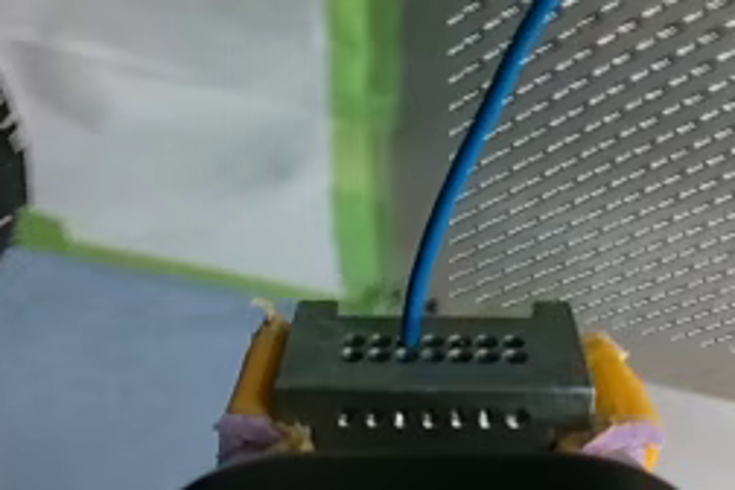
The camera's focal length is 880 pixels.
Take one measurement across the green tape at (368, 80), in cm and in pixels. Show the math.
Actual size ≈ 4.0 cm
Edge pixels: (333, 80), (398, 80)
Size in the image = 398 - 333 = 65 px
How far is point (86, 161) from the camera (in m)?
0.660
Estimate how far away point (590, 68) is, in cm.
47.1
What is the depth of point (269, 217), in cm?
64.1
